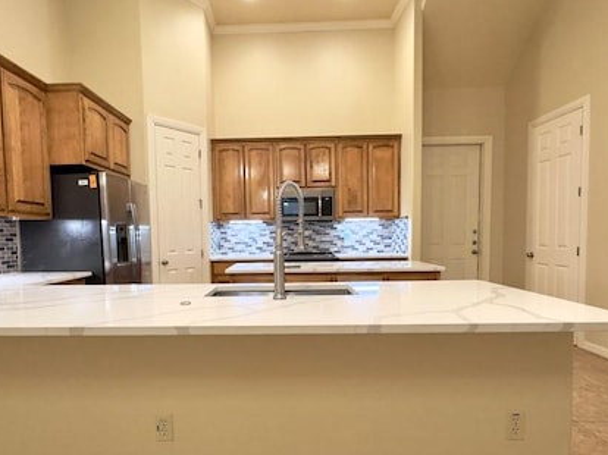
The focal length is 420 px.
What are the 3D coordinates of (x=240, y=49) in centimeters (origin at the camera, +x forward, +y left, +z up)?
(531, 81, 218)

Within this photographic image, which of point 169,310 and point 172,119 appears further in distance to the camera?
point 172,119

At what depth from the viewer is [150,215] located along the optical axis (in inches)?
162

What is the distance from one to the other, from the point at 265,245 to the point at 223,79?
212cm

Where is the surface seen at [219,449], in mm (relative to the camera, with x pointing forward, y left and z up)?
(1497, 318, -835)

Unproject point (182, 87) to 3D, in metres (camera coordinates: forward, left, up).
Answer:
(4.49, 1.30, 1.47)

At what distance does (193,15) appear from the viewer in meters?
4.61

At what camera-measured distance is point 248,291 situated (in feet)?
6.92

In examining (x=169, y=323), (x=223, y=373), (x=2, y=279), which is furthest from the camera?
(x=2, y=279)

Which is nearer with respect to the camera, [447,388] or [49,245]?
[447,388]

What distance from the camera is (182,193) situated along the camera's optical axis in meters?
4.49

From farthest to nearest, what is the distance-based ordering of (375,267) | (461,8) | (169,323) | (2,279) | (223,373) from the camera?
(461,8), (375,267), (2,279), (223,373), (169,323)

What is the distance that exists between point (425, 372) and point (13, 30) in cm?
382

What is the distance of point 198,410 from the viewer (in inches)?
58.9

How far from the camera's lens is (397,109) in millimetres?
5232

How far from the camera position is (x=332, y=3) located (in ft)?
16.0

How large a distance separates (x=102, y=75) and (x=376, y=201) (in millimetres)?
3236

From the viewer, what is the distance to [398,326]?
126cm

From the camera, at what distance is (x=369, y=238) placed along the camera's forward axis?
541 centimetres

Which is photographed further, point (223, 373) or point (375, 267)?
point (375, 267)

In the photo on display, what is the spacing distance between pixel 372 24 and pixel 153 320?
4.99 m

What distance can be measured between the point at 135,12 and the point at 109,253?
2.43 m

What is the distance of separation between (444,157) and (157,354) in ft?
15.7
